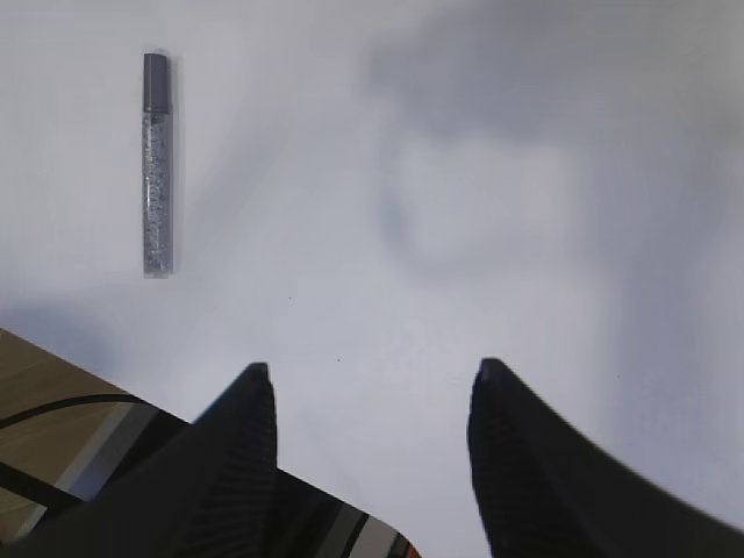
<question>Please say if the silver glitter colored glue tube @ (156,93) is on the left or right of the tool.</question>
<answer>Left</answer>
<question>In the camera on the hand, the silver glitter colored glue tube @ (156,93) is how much up or down from the gripper center line?</question>
<answer>Up by 2.2 cm</answer>
